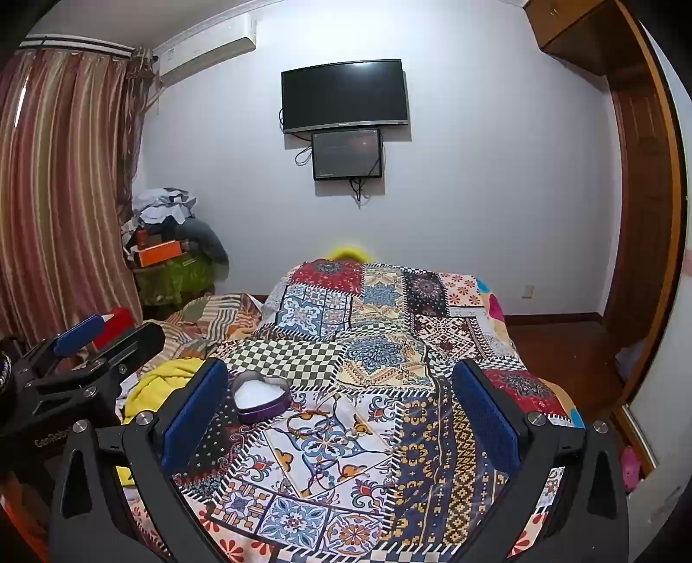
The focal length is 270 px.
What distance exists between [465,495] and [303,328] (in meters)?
0.588

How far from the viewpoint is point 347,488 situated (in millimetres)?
258

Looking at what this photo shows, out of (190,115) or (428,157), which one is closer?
(428,157)

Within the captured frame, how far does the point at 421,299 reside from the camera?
823 millimetres

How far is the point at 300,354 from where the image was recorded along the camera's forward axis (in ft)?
1.668

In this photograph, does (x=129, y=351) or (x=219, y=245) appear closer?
(x=129, y=351)

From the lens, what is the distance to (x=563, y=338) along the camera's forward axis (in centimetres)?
137.5

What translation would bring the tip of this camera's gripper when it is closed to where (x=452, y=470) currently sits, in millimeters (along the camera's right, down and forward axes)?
(129, 171, 100)

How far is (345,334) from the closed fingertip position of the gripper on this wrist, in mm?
561

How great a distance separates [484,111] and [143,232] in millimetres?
2255

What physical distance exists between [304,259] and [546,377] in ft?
5.501

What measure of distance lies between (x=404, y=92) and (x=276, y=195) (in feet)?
3.326

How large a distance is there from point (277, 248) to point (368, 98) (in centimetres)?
111.0

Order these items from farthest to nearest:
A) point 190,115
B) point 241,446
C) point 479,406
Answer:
point 190,115 → point 241,446 → point 479,406

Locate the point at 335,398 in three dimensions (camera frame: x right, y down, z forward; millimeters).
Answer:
(-3, 176, 397)

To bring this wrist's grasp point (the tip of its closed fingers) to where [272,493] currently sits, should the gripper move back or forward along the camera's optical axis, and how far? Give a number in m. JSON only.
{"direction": "forward", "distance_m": 0.116}

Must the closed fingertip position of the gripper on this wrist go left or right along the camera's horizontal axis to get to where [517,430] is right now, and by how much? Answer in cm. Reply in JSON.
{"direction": "right", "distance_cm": 5.5}

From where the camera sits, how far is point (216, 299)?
1203mm

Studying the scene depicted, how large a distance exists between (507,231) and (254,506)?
1769 mm

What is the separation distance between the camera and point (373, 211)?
5.055ft

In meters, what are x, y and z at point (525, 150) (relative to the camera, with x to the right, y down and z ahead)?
(1.168, -0.840, 1.194)

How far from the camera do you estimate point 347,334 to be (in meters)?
0.691

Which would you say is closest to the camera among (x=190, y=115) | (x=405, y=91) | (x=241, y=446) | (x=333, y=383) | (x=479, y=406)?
(x=479, y=406)

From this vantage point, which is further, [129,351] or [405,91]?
[405,91]

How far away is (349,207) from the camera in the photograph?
1555mm

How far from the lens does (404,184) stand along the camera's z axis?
1443 millimetres

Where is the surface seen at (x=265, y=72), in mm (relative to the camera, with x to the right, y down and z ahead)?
(-475, -1411, 1300)
